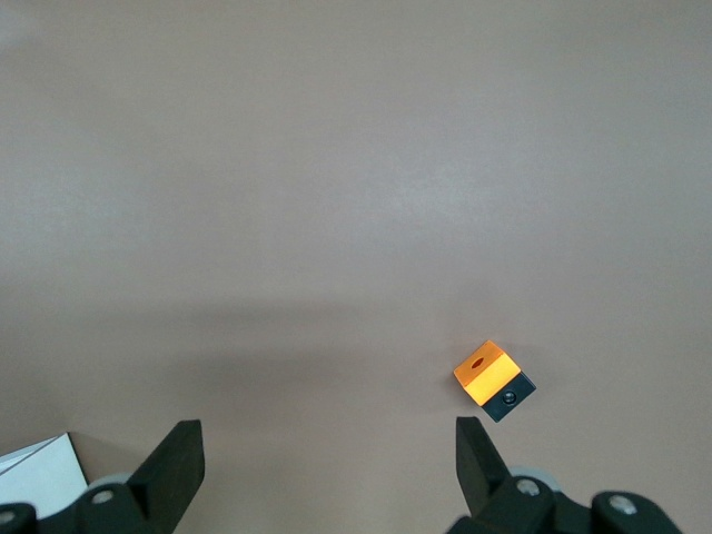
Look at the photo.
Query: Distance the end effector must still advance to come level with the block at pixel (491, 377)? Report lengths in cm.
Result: About 38.0 cm.
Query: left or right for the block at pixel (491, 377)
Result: Right.
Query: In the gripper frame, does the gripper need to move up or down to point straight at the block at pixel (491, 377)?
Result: Down.
